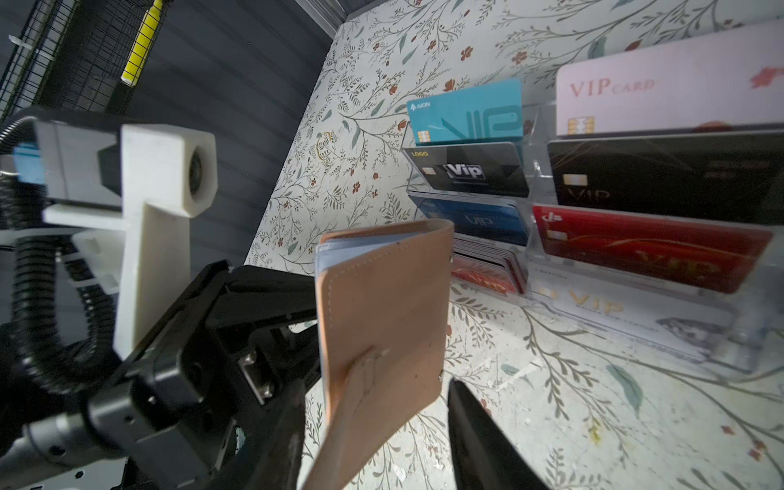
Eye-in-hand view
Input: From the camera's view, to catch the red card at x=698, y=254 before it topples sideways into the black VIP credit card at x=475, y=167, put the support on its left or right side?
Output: left
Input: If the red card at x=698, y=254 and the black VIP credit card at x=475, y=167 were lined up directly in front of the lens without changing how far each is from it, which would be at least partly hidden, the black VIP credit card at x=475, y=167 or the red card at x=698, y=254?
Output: the black VIP credit card
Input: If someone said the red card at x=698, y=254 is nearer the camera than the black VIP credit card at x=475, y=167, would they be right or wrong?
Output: right
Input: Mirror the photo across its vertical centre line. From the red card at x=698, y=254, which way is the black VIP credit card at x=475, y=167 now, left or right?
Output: right
